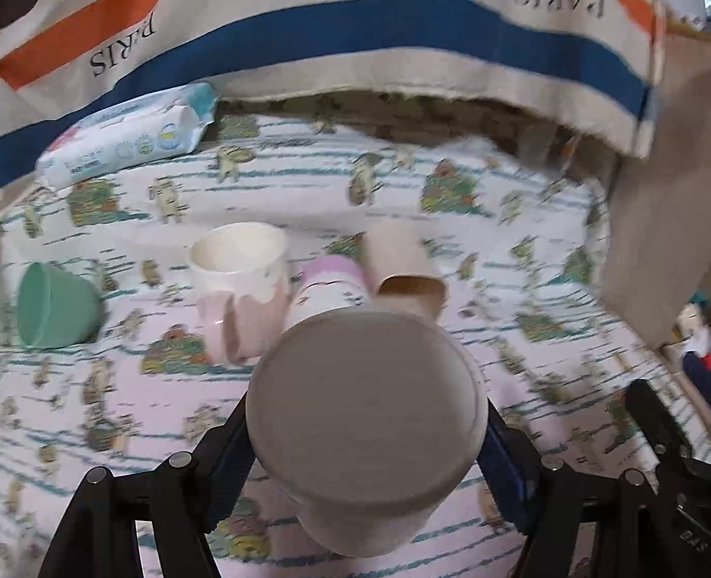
**Would you say pixel (x=367, y=313) is behind pixel (x=518, y=490), depth-wise, from the camera's view? (yes/no)**
yes

**Tell me the depth offset from pixel (x=183, y=407) to pixel (x=97, y=336).**
approx. 5.0 cm

**Depth of pixel (x=482, y=488) from the viewer?**
approx. 17.7 cm

**What distance separates pixel (x=270, y=120) from the camera?**
approx. 33.9 cm

**What's the distance to pixel (x=497, y=158) from the camera position?**
approx. 35.0 cm

